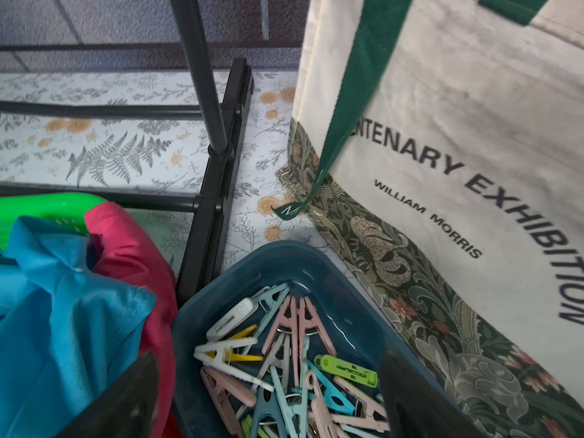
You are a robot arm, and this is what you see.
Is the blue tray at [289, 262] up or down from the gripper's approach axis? down
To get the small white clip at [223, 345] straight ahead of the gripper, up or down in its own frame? down
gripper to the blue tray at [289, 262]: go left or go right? right
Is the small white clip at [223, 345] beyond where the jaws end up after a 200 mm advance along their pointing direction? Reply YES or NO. NO
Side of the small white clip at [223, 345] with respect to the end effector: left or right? left
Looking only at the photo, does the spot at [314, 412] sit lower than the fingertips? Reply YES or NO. YES
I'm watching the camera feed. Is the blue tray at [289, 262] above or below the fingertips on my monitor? above
